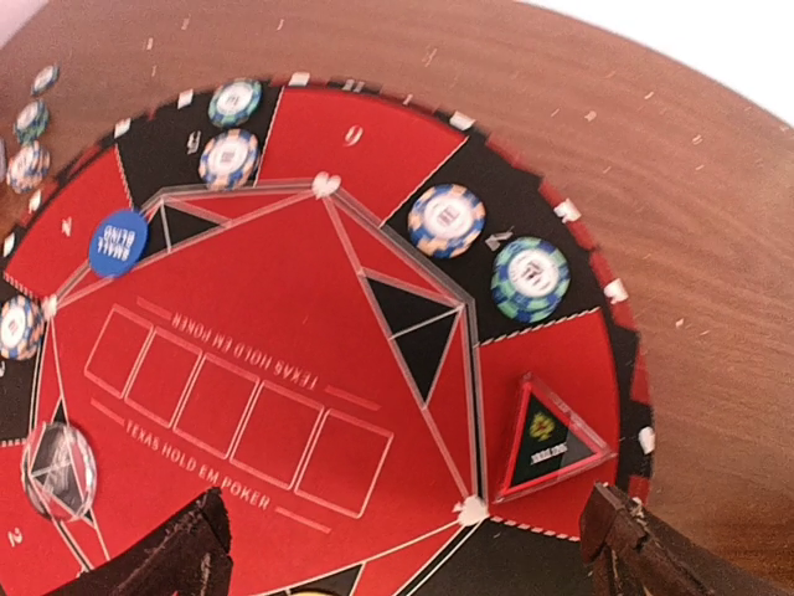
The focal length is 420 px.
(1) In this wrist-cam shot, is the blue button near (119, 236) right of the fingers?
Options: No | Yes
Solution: No
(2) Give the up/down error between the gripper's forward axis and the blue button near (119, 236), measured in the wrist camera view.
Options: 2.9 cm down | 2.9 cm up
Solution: 2.9 cm up
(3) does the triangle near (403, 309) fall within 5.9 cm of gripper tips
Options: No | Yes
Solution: No
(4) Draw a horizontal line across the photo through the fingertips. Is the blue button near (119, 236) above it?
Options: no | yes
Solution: yes
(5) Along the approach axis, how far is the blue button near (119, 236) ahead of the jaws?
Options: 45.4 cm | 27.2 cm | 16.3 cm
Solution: 16.3 cm
